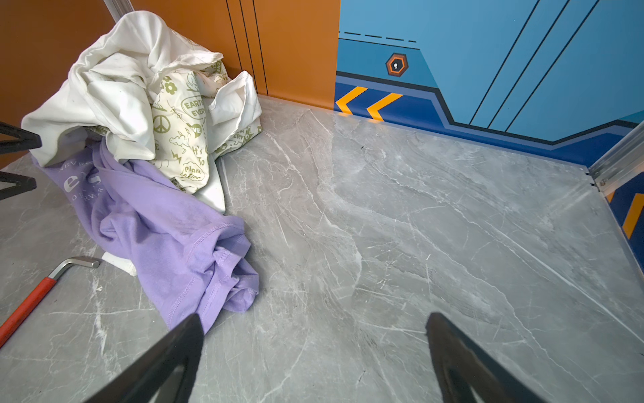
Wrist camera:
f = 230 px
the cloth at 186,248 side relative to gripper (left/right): left
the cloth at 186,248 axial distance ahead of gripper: 0.176 meters
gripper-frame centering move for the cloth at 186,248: left by 0.165 meters / down by 0.105 meters
